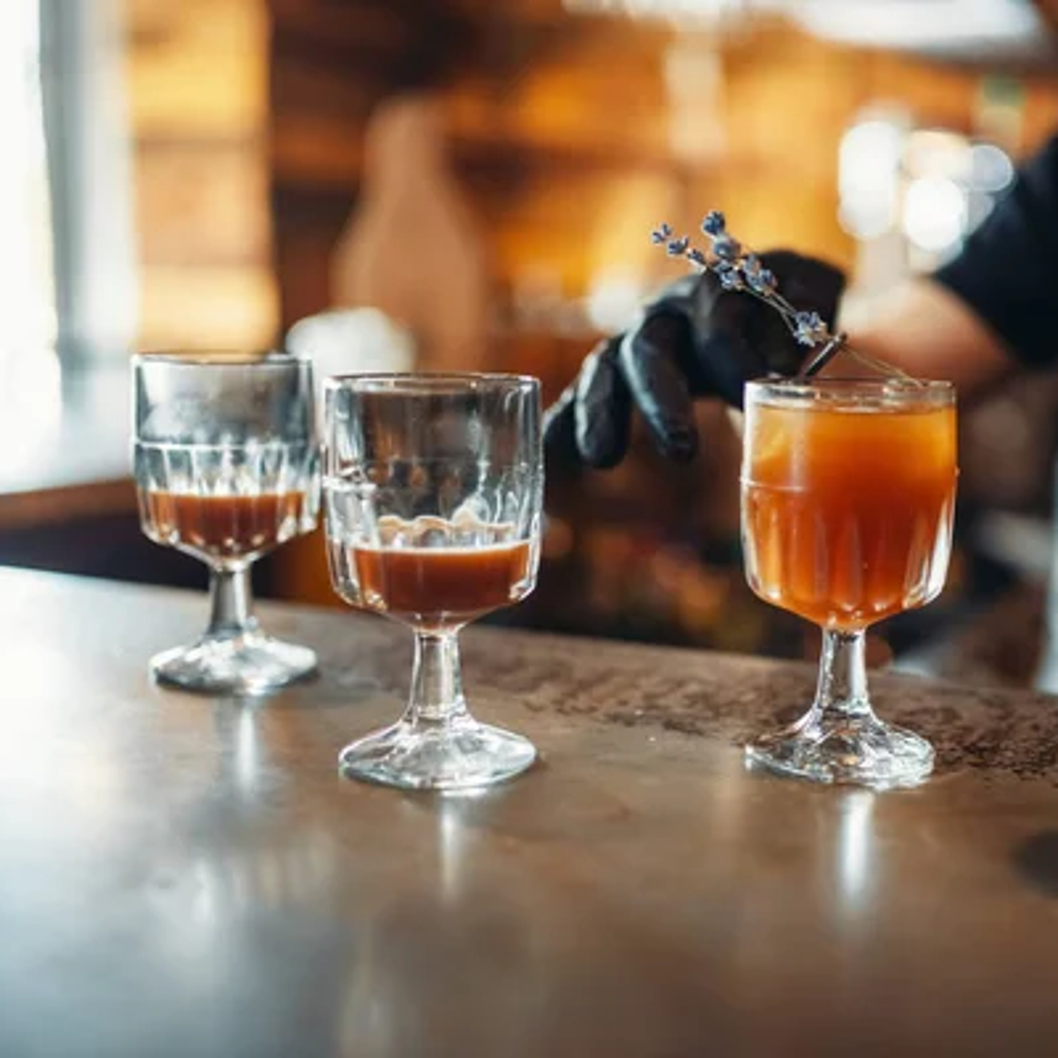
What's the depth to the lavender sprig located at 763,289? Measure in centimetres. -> 84.8 cm
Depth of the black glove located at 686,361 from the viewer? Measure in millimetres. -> 981 mm
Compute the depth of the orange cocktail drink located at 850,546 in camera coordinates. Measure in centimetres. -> 86.0 cm
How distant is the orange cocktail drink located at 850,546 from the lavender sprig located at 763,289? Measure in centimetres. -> 9.4 cm
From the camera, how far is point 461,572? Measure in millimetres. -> 840 mm
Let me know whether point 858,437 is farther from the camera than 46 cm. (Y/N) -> Y
